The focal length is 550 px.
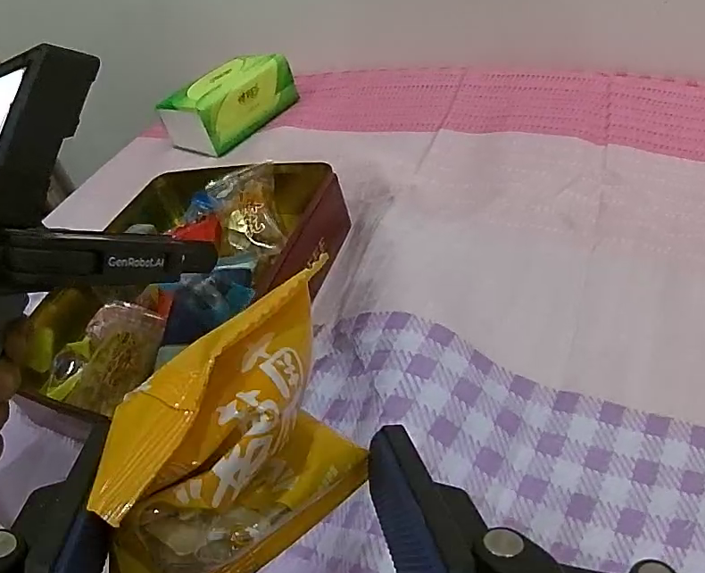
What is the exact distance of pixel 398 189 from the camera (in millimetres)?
454

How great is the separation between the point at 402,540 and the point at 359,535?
0.555 feet

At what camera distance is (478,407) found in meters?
0.281

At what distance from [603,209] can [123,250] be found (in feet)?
1.079

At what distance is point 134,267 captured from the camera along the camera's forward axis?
22.6cm

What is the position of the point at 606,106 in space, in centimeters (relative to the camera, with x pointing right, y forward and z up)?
(25.3, 47.7, 17.0)

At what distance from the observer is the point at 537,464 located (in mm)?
257

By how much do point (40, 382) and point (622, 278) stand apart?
42.3 cm

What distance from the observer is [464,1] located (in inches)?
21.42

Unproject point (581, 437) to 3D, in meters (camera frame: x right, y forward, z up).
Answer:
(0.121, 0.262, -0.076)

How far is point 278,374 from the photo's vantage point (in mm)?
116

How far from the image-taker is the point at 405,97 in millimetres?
582

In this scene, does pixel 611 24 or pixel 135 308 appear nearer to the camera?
pixel 135 308

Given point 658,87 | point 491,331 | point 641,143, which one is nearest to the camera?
point 491,331

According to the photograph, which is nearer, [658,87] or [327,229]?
[327,229]

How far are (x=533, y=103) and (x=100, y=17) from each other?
69.4 cm

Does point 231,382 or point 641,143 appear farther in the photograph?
point 641,143

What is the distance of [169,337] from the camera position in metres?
0.356

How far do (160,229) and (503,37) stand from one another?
0.422m

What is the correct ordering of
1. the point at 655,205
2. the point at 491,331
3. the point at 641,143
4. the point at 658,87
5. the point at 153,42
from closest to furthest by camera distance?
the point at 491,331 → the point at 655,205 → the point at 641,143 → the point at 658,87 → the point at 153,42

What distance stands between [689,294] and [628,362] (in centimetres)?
7.2

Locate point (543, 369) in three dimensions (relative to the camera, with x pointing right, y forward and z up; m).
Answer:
(0.110, 0.297, -0.045)

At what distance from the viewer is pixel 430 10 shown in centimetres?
56.8
